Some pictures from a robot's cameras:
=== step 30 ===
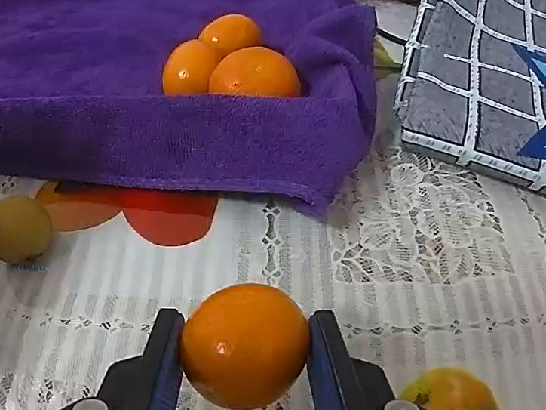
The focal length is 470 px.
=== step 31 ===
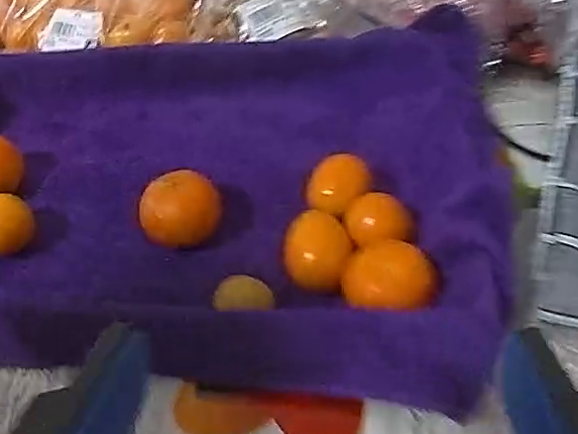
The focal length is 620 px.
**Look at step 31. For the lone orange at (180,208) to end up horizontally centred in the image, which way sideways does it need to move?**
right

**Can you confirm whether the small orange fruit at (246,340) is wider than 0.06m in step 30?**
No.

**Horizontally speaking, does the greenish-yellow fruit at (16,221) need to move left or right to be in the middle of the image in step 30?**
right

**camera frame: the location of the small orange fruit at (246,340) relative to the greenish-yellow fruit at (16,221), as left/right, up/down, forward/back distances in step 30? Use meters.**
0.088 to the right, then 0.025 down, then 0.059 back

